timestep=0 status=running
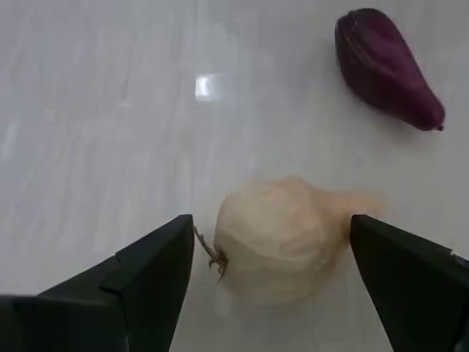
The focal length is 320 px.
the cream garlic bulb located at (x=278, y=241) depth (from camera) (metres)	0.097
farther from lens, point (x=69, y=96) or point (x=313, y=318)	point (x=69, y=96)
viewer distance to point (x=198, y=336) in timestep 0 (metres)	0.118
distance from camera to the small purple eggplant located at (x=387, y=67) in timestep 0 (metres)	0.121
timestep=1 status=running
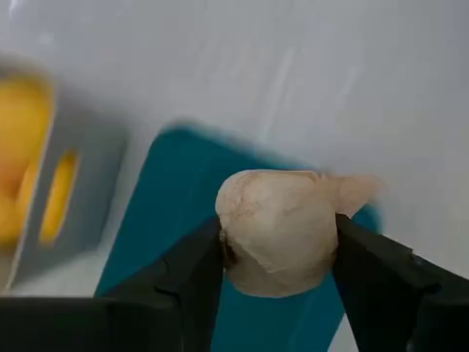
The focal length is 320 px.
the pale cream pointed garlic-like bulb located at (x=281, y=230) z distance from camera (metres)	0.091
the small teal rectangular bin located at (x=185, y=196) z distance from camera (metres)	0.176
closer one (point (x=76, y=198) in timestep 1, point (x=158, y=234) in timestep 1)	point (x=158, y=234) in timestep 1
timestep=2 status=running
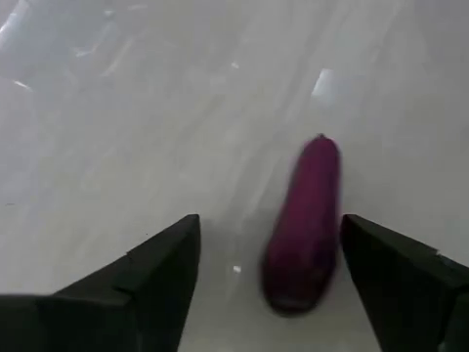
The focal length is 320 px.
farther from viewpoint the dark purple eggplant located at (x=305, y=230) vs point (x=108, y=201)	point (x=108, y=201)
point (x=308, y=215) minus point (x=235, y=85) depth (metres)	-0.022
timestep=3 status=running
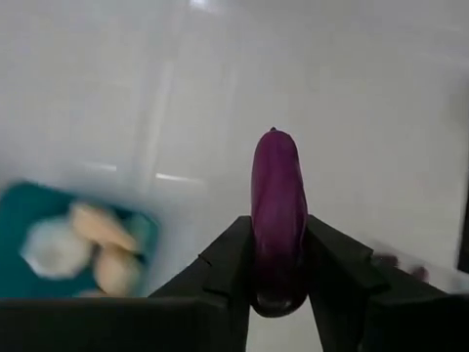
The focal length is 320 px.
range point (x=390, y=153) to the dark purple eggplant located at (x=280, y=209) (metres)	0.302
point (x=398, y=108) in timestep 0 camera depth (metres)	0.124
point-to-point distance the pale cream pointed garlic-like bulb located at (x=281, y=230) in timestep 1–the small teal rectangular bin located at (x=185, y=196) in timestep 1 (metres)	0.094
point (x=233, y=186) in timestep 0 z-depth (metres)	0.133
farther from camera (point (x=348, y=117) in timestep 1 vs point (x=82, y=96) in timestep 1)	point (x=82, y=96) in timestep 1
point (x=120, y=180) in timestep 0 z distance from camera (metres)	0.137
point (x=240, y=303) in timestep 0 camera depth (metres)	0.121
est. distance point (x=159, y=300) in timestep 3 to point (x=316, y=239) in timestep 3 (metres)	0.057
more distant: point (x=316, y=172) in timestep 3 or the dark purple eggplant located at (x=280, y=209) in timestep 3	point (x=316, y=172) in timestep 3
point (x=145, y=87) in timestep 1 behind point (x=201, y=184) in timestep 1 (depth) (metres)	0.078
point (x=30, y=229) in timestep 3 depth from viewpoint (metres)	0.273
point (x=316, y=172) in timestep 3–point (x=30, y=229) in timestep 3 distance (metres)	0.274
